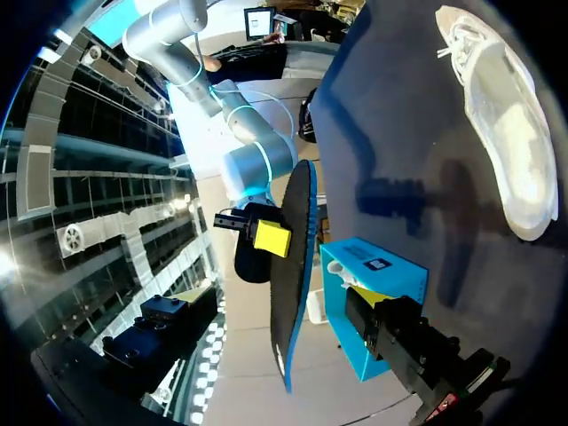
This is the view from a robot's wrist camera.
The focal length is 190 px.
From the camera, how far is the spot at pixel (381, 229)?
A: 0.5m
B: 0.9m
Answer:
A
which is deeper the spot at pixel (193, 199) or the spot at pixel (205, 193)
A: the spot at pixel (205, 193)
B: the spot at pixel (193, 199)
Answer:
B
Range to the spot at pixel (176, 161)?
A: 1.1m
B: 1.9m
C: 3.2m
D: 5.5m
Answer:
D
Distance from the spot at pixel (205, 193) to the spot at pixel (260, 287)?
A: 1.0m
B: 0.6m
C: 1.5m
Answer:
C
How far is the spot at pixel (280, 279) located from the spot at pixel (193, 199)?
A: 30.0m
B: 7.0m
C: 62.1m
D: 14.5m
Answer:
B
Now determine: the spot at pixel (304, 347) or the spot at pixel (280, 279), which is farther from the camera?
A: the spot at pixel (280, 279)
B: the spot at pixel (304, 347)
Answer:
B
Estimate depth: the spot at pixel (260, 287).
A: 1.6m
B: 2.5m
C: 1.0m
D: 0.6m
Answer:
B
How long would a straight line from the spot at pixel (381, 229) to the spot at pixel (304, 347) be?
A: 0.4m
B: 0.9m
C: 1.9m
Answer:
C
